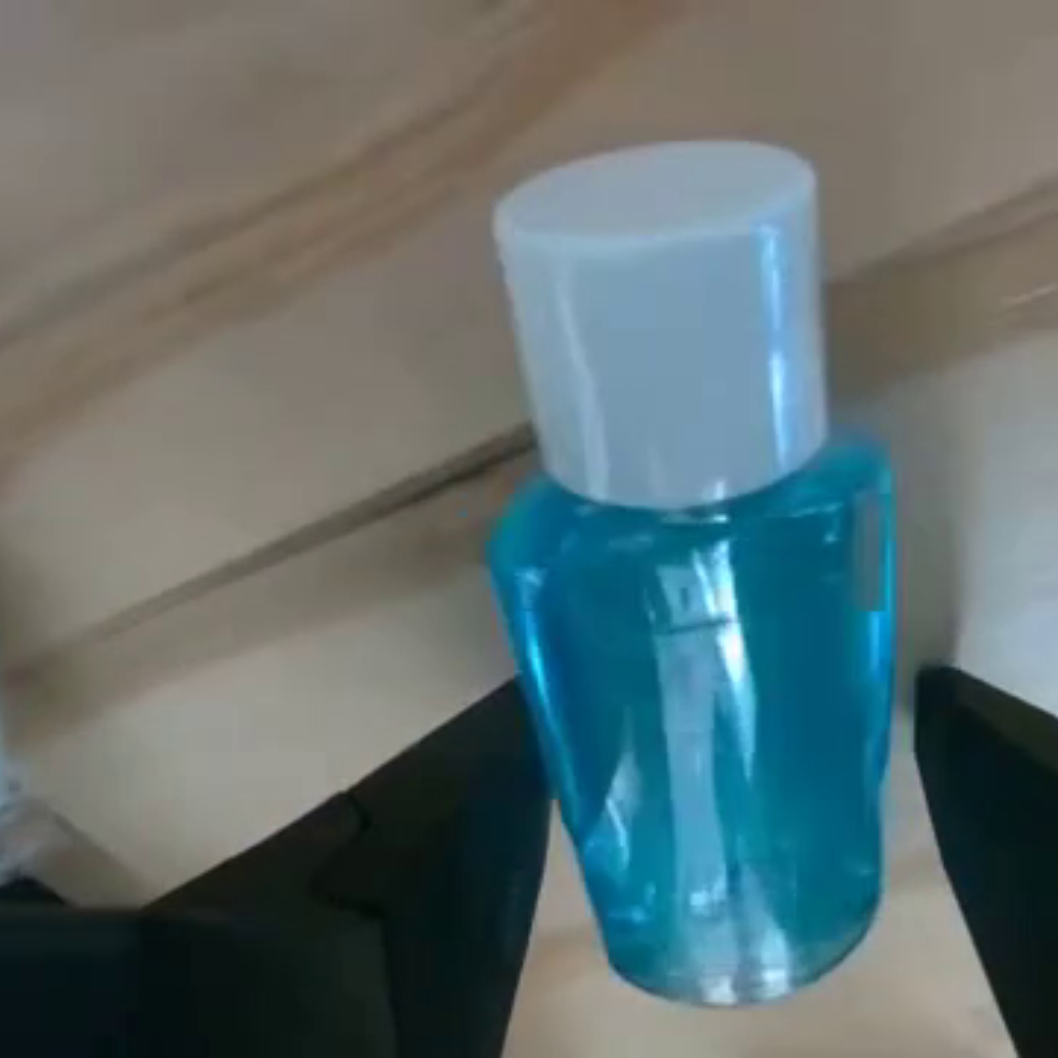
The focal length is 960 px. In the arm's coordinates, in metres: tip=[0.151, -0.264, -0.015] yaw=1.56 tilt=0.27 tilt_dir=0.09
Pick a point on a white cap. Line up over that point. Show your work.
White cap: at (671, 339)
Where the gripper would land: (749, 704)
Error right in the picture ≈ -0.010 m
Error up in the picture ≈ 0.052 m
Picture right, in the arm's axes = (cos(yaw), sin(yaw)) = (cos(1.56), sin(1.56)) = (0.011, 1.000)
Picture up, in the arm's axes = (-sin(yaw), cos(yaw)) = (-1.000, 0.011)
Move = error right × picture right + error up × picture up = -0.010 × (0.011, 1.000) + 0.052 × (-1.000, 0.011) = (-0.052, -0.009) m
New position = tip + move = (0.151, -0.264) + (-0.052, -0.009) = (0.099, -0.273) m
Distance to move = √((-0.052)² + (-0.009)²) = 0.053 m
Lined up already (within 0.02 m)? 0.053 ≥ 0.02, so no
